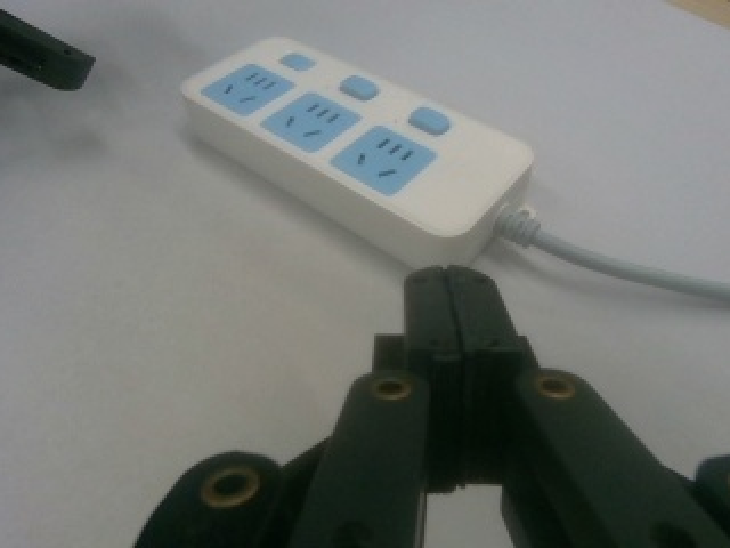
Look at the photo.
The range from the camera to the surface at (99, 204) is 24.1 centimeters.
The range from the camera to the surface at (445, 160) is 20.8 centimeters.
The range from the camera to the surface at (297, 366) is 18.6 centimeters.
